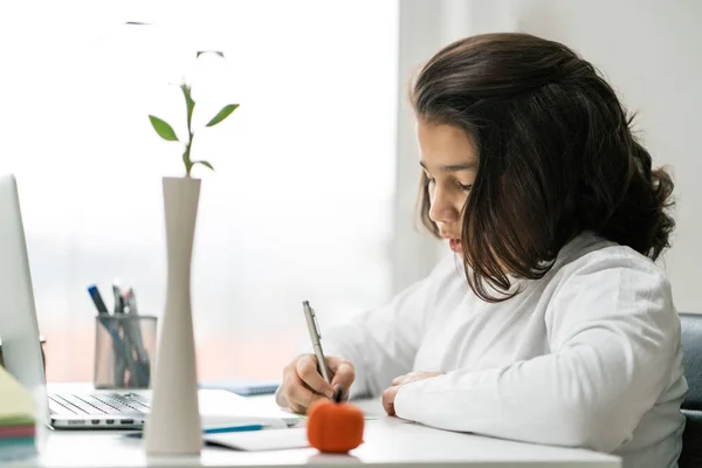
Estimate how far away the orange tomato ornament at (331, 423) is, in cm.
89.7
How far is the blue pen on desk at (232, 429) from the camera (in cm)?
104.7
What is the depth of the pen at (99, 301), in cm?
171.8
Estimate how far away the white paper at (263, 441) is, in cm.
93.7
